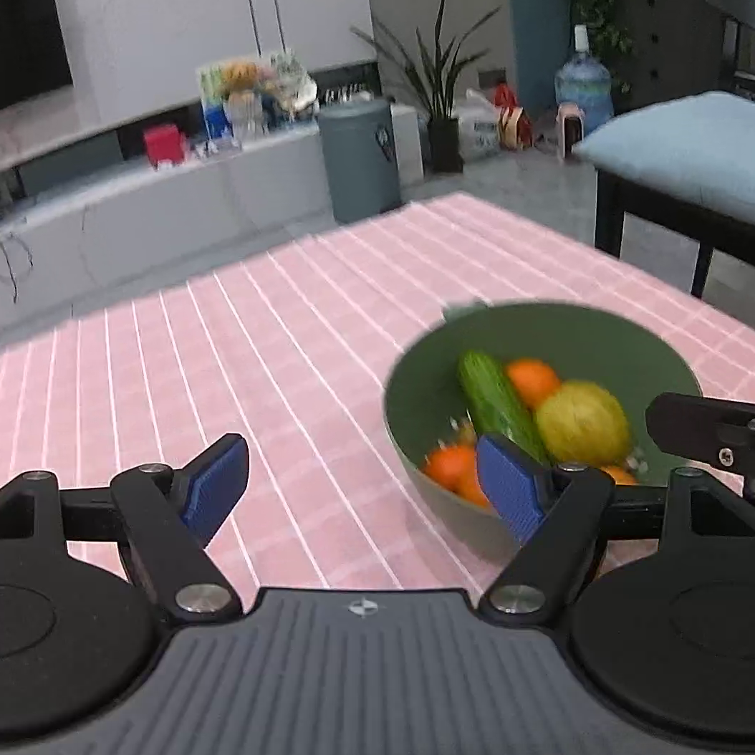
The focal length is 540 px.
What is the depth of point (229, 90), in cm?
179.9
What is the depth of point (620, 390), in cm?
34.4
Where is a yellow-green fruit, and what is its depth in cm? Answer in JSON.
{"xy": [580, 424], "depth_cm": 30.0}
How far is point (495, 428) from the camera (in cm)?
31.4
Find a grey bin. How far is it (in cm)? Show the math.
Position in the image: (357, 136)
Edge pixels: (325, 166), (395, 154)
Apparent span = √((395 − 325)² + (166 − 154)²) = 71 px
True span ≈ 23.6 cm
Depth = focal length × true span ÷ apparent span = 540 × 23.6 ÷ 71 = 179.5 cm
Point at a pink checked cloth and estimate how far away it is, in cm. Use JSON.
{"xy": [281, 346], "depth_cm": 51.8}
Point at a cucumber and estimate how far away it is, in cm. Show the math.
Position in the image: (496, 407)
Edge pixels: (475, 426), (520, 400)
Apparent span = √((520 − 475)² + (426 − 400)²) = 52 px
True span ≈ 3.3 cm
Depth = focal length × true span ÷ apparent span = 540 × 3.3 ÷ 52 = 34.3 cm
